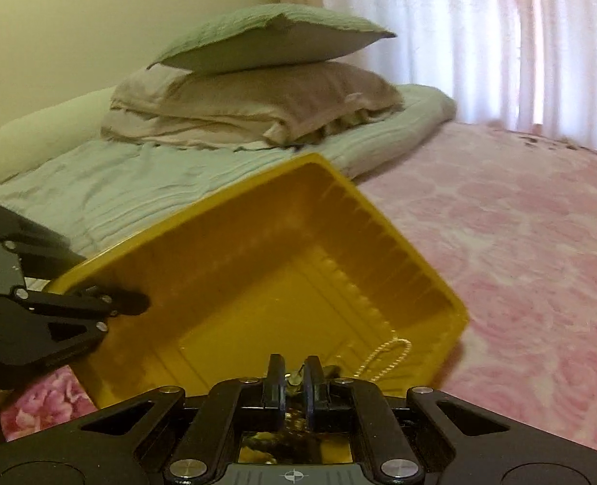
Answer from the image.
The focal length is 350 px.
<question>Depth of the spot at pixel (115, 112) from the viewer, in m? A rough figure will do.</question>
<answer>Approximately 0.92 m.</answer>
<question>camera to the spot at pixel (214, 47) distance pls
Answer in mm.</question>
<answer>Approximately 612 mm.</answer>
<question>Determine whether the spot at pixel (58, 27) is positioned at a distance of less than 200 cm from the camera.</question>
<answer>Yes.</answer>
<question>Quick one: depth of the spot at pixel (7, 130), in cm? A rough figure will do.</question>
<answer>Approximately 104 cm.</answer>
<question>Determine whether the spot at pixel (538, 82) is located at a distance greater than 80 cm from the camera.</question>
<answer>Yes.</answer>
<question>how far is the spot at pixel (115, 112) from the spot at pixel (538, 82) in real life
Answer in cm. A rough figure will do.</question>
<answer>Approximately 171 cm.</answer>
